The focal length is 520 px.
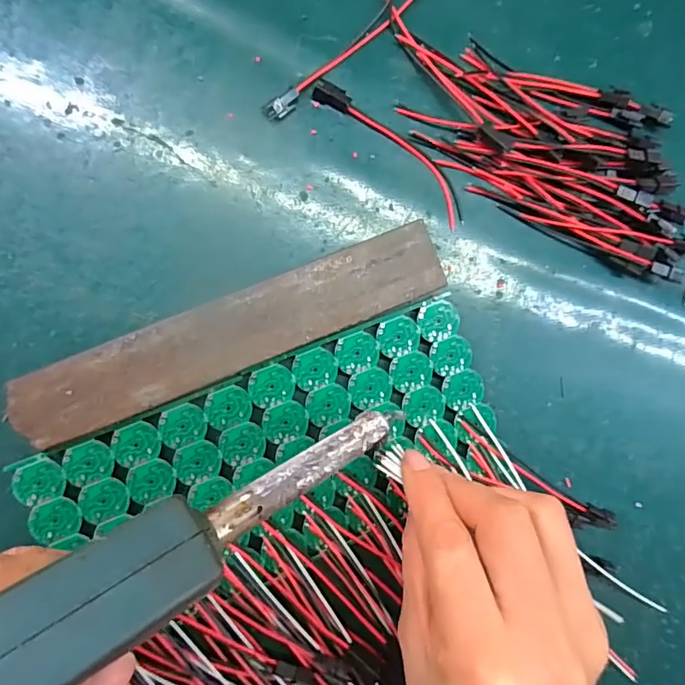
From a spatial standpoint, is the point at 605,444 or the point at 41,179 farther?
the point at 605,444

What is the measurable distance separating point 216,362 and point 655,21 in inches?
11.60

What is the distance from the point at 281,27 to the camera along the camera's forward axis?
24.5 centimetres

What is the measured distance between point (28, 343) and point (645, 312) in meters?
0.314

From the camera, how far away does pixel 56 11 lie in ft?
0.754

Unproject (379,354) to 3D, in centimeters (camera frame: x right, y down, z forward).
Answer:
(1.8, 0.6, 25.3)

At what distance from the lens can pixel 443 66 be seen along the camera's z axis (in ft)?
0.842

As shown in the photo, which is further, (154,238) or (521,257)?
(521,257)

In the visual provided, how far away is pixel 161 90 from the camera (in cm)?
23.8

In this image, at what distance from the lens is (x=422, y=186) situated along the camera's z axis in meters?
0.260

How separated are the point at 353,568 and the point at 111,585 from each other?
14.3 centimetres

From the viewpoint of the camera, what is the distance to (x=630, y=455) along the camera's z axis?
11.12 inches

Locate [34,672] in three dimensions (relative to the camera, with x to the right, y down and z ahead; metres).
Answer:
(-0.067, 0.072, 0.115)

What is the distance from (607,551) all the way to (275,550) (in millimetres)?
178

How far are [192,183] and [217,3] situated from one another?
0.287ft

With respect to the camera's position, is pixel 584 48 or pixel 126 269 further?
pixel 584 48

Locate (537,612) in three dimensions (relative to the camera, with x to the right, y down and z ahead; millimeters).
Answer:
(67, 92, 181)

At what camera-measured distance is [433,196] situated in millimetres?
261

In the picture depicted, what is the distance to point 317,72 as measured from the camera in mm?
248

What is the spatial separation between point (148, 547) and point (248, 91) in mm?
205

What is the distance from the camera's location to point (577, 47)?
27.1 cm
